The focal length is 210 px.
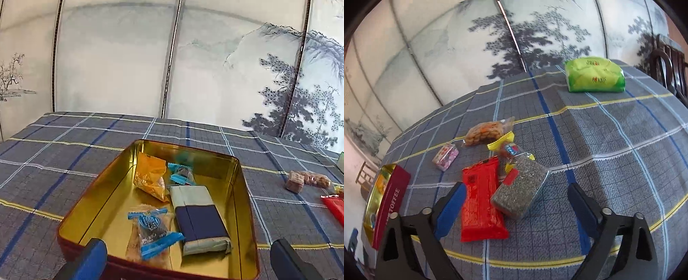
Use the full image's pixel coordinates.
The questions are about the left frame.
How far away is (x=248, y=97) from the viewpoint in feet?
2.598

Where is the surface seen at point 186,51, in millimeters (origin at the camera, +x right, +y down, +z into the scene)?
(47, -335, 752)

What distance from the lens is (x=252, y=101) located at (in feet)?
2.601

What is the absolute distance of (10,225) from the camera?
0.195 metres

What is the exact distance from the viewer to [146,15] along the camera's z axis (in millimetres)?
709

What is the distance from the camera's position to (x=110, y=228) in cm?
22.8

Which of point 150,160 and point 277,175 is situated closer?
point 150,160

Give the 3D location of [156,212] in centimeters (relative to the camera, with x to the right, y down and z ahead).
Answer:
(-1.6, 7.1, 19.8)

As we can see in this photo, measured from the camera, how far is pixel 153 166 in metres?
0.292

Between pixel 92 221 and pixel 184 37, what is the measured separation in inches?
28.05

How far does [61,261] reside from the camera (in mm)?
169

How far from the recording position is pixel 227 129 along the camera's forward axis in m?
0.674

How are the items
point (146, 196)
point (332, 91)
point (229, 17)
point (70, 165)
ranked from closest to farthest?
1. point (146, 196)
2. point (70, 165)
3. point (229, 17)
4. point (332, 91)

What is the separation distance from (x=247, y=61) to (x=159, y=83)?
0.348m

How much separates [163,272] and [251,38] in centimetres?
81.7

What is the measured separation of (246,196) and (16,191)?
33.8 cm

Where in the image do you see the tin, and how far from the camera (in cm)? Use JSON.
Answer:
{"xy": [108, 201], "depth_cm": 26.8}

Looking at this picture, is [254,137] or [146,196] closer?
[146,196]
